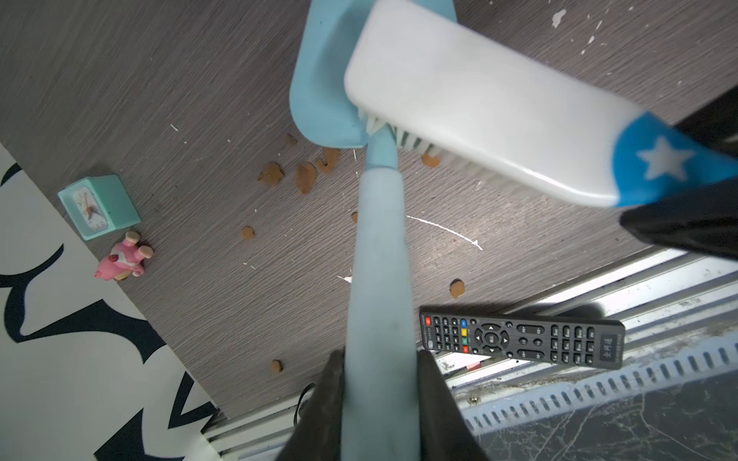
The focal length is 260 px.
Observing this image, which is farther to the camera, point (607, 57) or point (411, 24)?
point (607, 57)

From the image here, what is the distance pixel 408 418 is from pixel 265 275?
0.277m

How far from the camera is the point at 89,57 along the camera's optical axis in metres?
0.273

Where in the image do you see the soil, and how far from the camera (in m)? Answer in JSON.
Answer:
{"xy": [305, 176], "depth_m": 0.255}

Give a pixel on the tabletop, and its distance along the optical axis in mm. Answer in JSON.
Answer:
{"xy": [200, 99], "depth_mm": 260}

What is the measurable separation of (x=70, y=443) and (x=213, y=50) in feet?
1.513

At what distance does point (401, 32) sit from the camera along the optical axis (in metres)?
0.083

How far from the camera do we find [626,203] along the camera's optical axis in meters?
0.080

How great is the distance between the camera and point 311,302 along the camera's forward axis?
30.2 centimetres

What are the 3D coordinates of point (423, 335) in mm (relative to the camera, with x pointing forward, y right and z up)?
(270, 49, -112)

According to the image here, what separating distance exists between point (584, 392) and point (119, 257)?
535 millimetres

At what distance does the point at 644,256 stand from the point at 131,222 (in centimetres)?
53.4

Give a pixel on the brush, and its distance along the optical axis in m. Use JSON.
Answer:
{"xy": [472, 104], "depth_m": 0.082}

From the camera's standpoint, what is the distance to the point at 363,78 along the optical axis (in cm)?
8.3

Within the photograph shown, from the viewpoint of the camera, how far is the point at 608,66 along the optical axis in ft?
0.617

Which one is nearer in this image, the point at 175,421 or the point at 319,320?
the point at 319,320

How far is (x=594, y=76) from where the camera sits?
0.629 feet

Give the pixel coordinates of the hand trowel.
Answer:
(377, 279)

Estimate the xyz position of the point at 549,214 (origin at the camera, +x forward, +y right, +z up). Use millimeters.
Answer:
(224, 151, 6)

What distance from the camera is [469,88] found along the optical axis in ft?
0.271

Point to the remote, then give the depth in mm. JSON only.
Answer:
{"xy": [523, 339], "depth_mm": 238}

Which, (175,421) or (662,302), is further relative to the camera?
(175,421)
